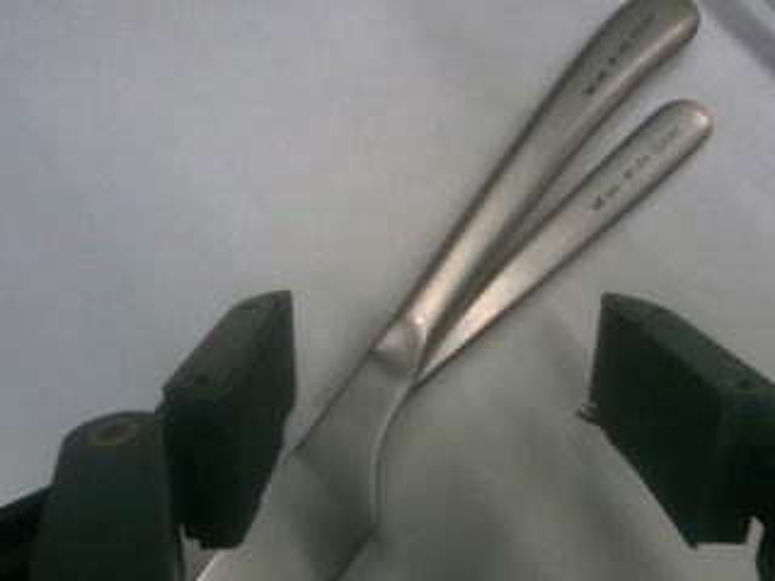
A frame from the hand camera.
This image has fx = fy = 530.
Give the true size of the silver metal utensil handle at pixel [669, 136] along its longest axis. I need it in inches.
about 3.4 inches
